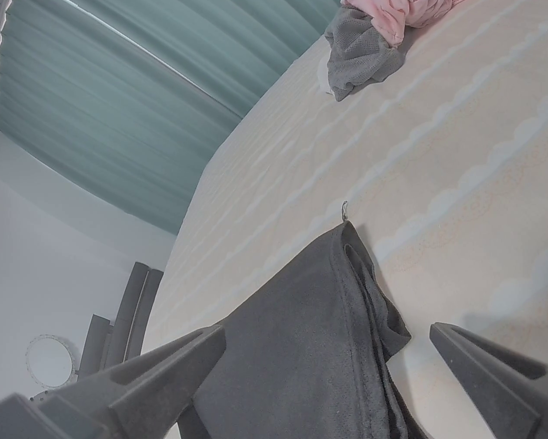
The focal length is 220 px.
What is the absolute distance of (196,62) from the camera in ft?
4.265

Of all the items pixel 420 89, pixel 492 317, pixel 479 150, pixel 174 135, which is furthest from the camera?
pixel 174 135

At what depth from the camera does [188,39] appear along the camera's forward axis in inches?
46.72

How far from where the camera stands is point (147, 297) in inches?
83.12

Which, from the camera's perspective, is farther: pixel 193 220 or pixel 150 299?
pixel 150 299

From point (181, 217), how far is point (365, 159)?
2490 mm

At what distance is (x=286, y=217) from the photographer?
0.970 feet

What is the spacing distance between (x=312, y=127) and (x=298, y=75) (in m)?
0.514

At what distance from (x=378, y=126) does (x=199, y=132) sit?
5.705 ft

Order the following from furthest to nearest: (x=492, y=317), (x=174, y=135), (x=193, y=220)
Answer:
(x=174, y=135) > (x=193, y=220) > (x=492, y=317)

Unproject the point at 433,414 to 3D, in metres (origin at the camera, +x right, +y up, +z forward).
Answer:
(0.079, -0.107, 0.077)

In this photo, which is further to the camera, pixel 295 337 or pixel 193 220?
pixel 193 220

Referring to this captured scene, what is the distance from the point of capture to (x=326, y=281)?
0.170 meters

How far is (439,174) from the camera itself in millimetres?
138

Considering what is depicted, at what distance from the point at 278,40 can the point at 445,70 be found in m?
1.388

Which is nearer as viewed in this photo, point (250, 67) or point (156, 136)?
point (250, 67)

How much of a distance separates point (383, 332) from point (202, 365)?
100mm

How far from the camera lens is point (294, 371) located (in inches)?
6.14

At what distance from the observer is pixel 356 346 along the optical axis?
0.121 m

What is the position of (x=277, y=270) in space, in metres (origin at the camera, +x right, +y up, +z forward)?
(0.004, -0.059, 0.260)

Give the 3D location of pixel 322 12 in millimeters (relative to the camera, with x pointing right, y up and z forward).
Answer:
(224, 1234, 1031)

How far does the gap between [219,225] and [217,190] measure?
0.260 metres

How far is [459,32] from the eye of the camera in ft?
0.559
